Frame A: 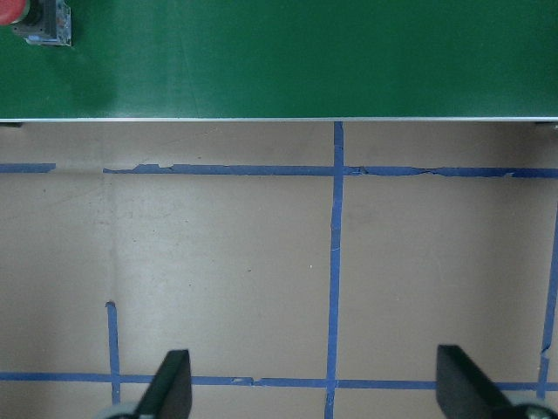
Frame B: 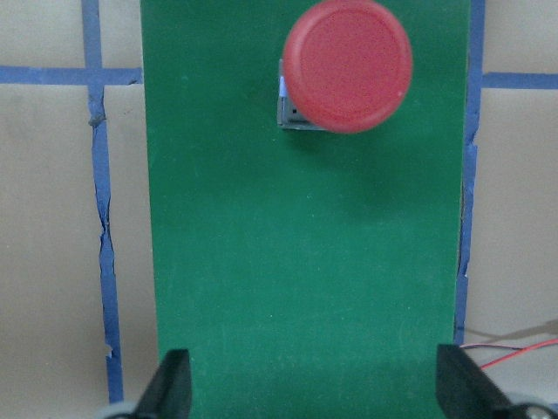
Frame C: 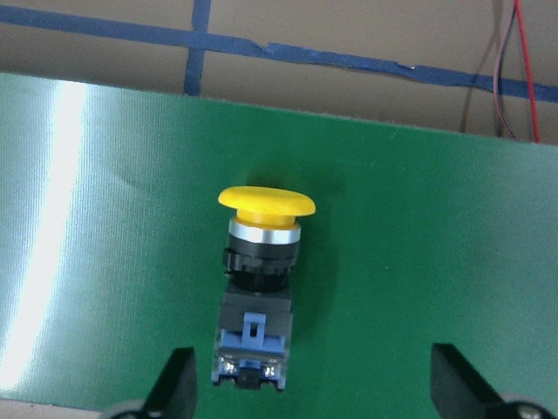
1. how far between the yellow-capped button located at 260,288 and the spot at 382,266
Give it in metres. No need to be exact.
approx. 0.06 meters
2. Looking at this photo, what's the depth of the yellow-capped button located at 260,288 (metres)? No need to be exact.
approx. 0.16 meters
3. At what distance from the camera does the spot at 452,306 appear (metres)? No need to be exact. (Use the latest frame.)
approx. 0.19 meters
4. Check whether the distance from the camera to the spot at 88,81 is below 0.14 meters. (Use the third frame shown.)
no
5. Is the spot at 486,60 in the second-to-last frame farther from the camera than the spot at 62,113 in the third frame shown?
yes
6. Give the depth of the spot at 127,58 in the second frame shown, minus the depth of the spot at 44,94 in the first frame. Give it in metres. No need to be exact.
-0.10 meters
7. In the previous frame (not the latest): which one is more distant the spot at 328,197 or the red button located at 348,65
the spot at 328,197
